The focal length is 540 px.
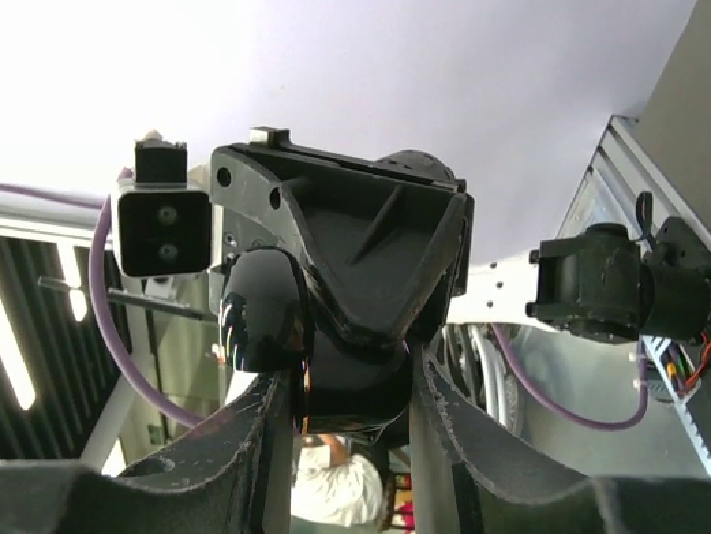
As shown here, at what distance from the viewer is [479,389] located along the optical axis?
0.857 meters

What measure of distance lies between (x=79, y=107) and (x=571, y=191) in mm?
662

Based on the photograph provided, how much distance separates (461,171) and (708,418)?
42.4 centimetres

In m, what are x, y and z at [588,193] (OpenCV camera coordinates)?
(0.311, -0.098, 0.705)

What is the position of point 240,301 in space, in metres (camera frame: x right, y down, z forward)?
(-0.028, 0.008, 0.131)

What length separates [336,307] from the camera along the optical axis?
0.139 metres

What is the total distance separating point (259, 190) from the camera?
199mm

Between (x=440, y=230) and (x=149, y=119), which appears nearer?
(x=440, y=230)

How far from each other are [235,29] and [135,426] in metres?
4.683

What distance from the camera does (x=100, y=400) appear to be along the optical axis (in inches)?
173.90

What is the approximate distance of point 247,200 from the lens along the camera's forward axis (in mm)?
206

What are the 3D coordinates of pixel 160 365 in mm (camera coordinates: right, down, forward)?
(-1748, 882, 4806)

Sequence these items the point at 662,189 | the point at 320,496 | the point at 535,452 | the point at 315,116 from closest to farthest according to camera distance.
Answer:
the point at 535,452 → the point at 662,189 → the point at 315,116 → the point at 320,496

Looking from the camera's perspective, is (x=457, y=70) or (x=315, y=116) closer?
(x=457, y=70)

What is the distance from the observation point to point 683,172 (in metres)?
0.516

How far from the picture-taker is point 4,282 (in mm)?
2976

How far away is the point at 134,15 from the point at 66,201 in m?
0.302

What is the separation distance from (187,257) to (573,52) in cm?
55.4

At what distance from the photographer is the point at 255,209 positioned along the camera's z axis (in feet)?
0.665

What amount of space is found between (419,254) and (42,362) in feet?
13.100

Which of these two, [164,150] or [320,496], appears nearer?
[164,150]

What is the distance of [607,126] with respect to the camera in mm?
675

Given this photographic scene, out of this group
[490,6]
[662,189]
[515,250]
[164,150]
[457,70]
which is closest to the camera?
[164,150]
